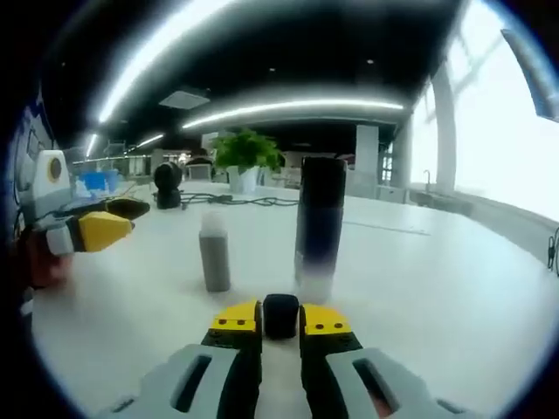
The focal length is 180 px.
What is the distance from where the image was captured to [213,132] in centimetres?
411.9

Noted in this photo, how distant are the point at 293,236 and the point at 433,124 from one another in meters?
2.97

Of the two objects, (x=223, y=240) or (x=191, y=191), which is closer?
(x=223, y=240)

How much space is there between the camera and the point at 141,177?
383.3 centimetres

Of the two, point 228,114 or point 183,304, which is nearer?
point 183,304

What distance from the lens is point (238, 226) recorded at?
0.36 m

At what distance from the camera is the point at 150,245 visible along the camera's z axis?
233 mm

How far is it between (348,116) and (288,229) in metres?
4.17

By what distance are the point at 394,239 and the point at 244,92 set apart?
3752 mm

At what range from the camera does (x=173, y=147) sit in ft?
13.11

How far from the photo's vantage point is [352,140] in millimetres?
4470

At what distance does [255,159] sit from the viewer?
2.629ft

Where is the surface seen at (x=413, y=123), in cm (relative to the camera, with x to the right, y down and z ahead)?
(247.8, -181.0, 269.5)

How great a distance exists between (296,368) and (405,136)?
4.47m

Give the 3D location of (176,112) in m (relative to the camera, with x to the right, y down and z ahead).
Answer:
(-2.672, -2.484, 3.354)

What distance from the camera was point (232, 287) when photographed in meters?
0.17
